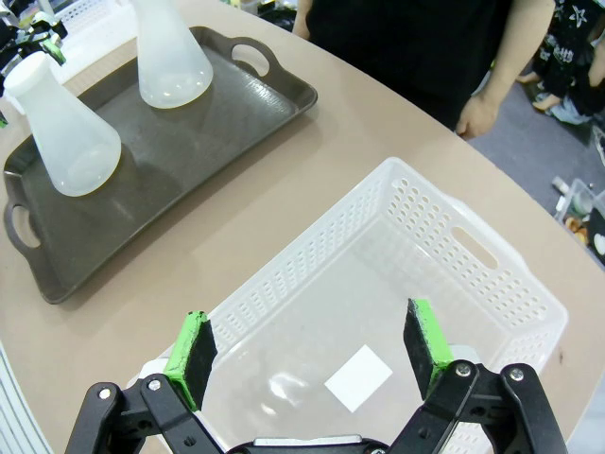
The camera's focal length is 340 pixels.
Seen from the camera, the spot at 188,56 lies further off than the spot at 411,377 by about 9 centimeters.
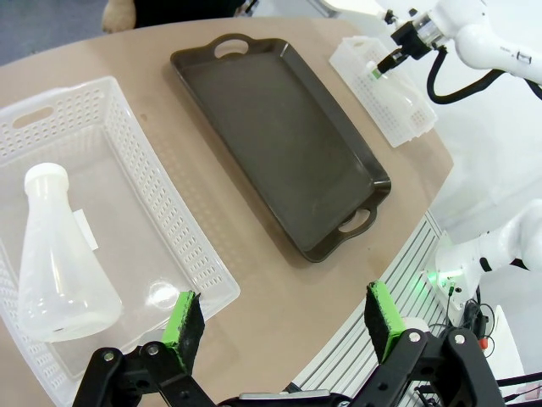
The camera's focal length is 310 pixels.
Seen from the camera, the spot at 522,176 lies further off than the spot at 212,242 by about 78 centimeters.
